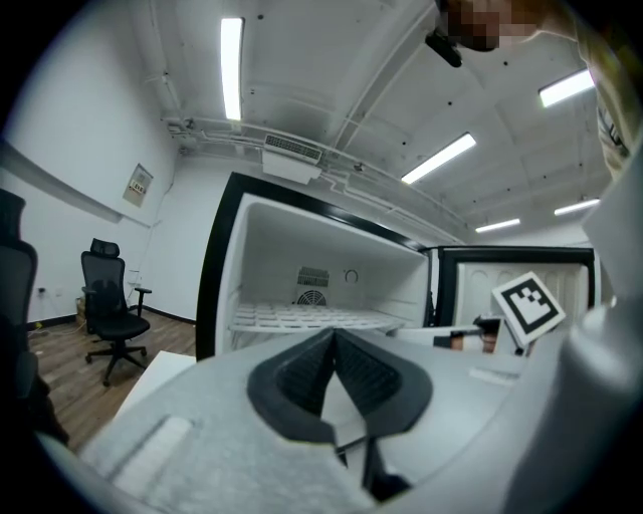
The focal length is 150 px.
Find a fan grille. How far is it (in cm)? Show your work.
Position in the image: (311, 296)
Endpoints: (299, 297), (325, 297)
Span in the image = 325 - 299 = 26 px
True span ≈ 6.8 cm
Depth = focal length * true span / span in the image = 150 * 6.8 / 26 = 39.2 cm
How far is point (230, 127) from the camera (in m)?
1.750
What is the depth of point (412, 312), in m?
0.312
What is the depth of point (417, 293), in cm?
31.4
